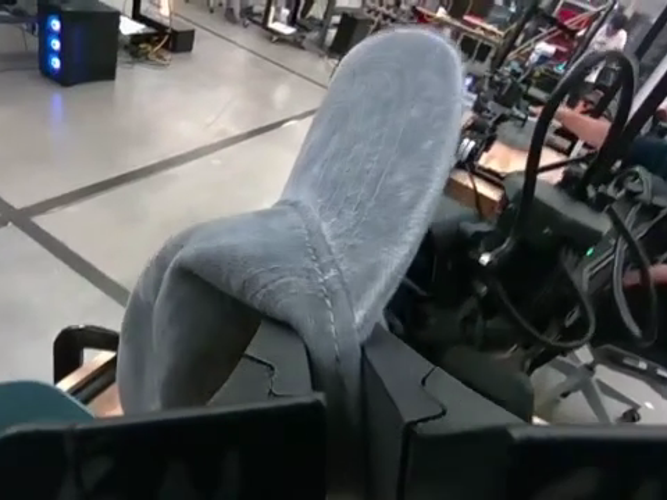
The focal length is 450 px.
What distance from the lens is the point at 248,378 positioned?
6.7 cm

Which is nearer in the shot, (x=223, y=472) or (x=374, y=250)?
(x=223, y=472)

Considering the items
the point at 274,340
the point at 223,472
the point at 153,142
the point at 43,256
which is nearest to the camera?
the point at 223,472

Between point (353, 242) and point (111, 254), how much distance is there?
81.89 inches

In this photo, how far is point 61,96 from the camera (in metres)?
2.989

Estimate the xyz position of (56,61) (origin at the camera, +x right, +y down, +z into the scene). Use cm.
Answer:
(-196.6, -133.5, 306.7)

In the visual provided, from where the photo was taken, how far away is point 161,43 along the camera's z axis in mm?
4162

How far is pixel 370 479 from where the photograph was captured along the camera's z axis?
77 millimetres

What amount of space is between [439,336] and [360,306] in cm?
23.2

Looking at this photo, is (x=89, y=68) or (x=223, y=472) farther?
(x=89, y=68)

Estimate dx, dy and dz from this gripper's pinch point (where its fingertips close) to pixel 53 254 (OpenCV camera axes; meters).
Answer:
(-1.188, 0.001, 1.717)

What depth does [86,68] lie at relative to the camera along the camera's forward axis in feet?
10.443

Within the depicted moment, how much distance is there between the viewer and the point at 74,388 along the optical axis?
482 millimetres

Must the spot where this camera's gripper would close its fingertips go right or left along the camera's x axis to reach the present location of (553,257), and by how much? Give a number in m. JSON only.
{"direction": "right", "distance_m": 0.142}

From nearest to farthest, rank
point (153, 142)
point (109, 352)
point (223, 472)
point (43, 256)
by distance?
point (223, 472), point (109, 352), point (43, 256), point (153, 142)

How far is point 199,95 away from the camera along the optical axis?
3807 millimetres

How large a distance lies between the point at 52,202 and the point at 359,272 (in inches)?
95.50

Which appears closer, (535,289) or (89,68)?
(535,289)

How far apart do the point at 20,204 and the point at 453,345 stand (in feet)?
7.500

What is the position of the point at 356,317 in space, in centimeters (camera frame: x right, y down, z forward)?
(0.4, 1.3, 8.8)

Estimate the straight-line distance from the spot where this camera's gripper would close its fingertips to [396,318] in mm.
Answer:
191

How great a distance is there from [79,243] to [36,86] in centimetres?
178.6

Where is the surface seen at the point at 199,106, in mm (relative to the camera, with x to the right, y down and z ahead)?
(-1097, -1172, 3614)

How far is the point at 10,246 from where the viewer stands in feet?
5.823

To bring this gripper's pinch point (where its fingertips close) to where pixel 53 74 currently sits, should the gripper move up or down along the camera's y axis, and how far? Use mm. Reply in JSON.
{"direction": "up", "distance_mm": 1284}

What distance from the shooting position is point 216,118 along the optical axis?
3.519 metres

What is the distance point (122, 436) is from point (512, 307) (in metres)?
0.308
